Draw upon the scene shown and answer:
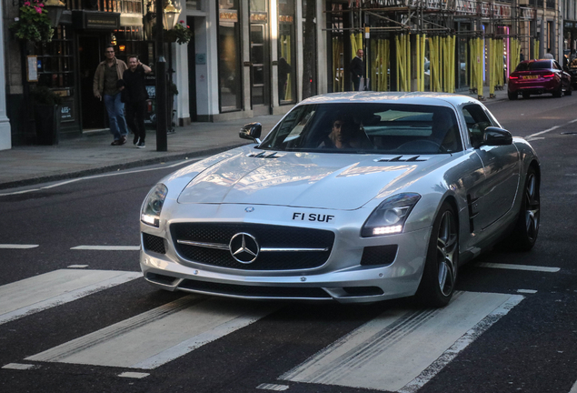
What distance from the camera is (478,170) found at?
22.4ft

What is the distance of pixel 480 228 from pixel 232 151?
1975 mm

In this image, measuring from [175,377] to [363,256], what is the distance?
1434mm

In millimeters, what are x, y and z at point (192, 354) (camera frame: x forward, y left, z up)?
(5011, 511, -837)

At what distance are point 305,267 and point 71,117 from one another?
16900 mm

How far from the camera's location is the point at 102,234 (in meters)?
9.36

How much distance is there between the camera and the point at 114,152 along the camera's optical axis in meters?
18.3

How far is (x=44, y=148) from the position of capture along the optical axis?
1931 centimetres

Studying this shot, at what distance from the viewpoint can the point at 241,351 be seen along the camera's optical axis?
507 centimetres

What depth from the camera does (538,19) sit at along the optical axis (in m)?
66.1

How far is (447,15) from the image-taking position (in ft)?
135

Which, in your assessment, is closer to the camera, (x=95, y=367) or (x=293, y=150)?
(x=95, y=367)

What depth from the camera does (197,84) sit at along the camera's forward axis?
27.4 meters

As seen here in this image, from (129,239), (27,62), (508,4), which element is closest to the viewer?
(129,239)

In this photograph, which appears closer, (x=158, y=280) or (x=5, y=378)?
(x=5, y=378)

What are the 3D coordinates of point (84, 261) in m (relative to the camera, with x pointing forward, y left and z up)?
(7.88, 1.70, -0.54)

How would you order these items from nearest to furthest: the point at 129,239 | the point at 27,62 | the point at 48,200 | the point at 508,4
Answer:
the point at 129,239 → the point at 48,200 → the point at 27,62 → the point at 508,4

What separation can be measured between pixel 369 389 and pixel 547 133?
18106mm

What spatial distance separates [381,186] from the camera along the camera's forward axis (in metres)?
5.82

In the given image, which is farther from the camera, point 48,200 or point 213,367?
point 48,200

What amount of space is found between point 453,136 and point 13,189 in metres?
8.46

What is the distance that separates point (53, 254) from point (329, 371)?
4.30 meters

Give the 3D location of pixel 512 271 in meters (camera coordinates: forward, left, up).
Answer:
(7.22, -1.71, -0.57)
